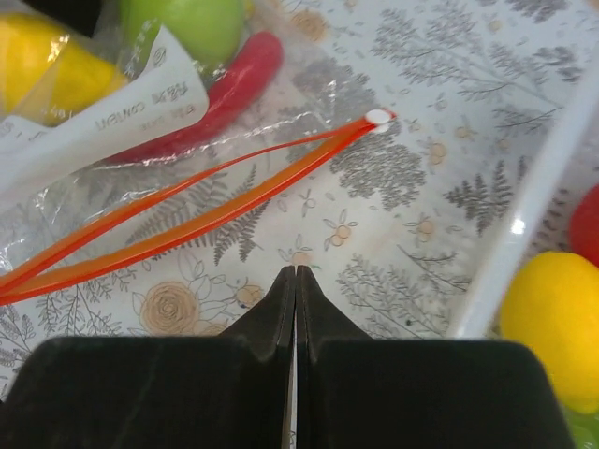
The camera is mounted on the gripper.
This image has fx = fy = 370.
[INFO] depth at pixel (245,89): 25.5 centimeters.
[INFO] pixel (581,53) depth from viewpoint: 29.1 centimeters.
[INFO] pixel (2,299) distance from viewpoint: 18.5 centimeters.
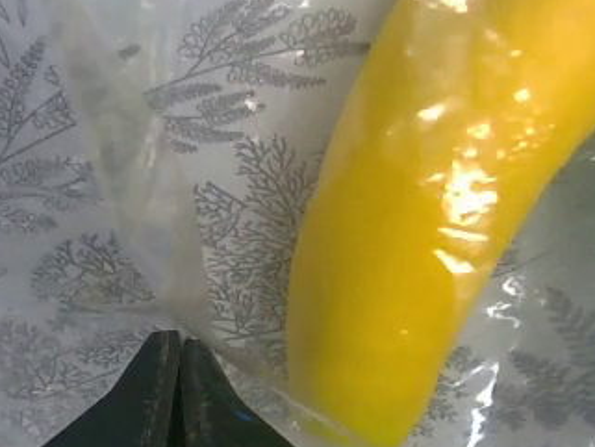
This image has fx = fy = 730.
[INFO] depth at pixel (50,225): 15.0 centimeters.
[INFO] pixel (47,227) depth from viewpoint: 15.0 centimeters.
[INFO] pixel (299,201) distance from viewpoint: 15.6 centimeters.
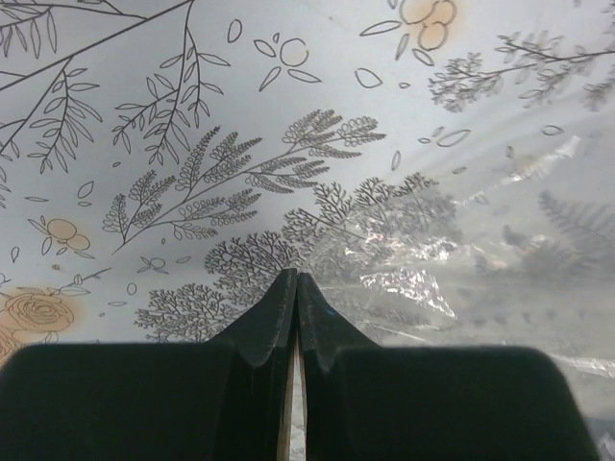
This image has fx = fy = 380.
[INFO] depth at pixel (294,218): 14.7 centimeters.
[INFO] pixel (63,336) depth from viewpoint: 17.8 centimeters.
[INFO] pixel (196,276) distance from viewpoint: 16.1 centimeters.
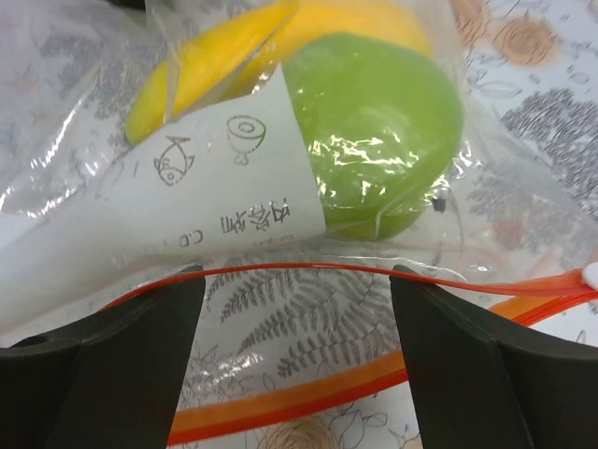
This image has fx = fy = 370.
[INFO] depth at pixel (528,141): 18.4 centimeters.
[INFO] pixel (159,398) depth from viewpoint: 10.5 centimeters.
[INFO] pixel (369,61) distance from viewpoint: 13.9 centimeters.
